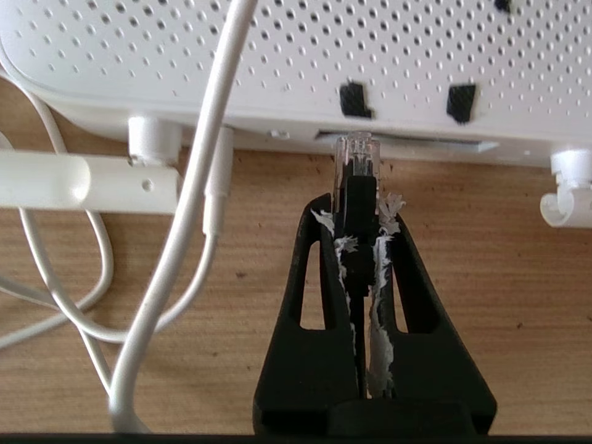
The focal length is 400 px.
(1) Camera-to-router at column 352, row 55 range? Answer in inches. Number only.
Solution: 4
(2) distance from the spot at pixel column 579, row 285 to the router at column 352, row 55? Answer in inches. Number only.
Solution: 5
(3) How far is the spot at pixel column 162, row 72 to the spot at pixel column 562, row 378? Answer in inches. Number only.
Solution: 7
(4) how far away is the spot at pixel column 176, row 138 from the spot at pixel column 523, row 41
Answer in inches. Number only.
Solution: 4
